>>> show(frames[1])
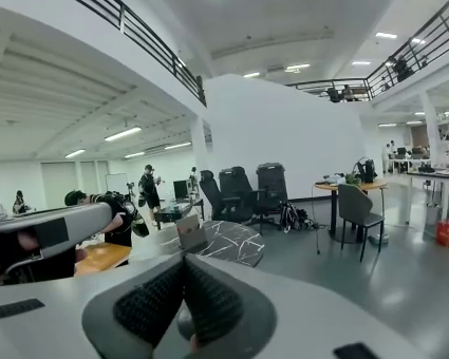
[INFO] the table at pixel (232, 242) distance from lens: 0.99 m
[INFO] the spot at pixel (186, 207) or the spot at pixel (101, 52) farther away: the spot at pixel (186, 207)
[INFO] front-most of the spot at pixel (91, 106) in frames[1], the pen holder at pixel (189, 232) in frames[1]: the pen holder at pixel (189, 232) in frames[1]
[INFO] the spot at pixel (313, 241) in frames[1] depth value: 2.30 m
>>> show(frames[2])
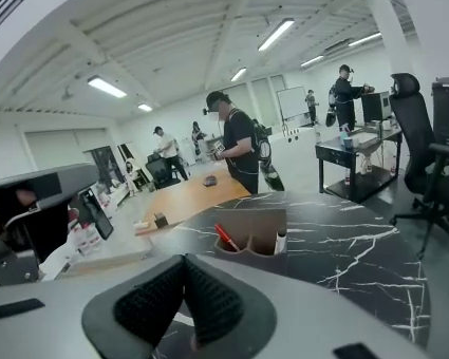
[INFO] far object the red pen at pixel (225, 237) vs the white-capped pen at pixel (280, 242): the red pen
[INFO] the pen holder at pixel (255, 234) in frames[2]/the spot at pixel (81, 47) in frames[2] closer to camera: the pen holder at pixel (255, 234) in frames[2]
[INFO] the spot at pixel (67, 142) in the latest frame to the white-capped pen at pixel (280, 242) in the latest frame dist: 5.10 m
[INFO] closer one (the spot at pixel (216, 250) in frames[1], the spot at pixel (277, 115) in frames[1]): the spot at pixel (216, 250) in frames[1]
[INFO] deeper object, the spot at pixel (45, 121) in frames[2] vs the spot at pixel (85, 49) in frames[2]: the spot at pixel (45, 121) in frames[2]
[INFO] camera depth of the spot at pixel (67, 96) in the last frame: 1.53 m
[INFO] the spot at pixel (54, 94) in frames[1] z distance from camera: 1.44 m
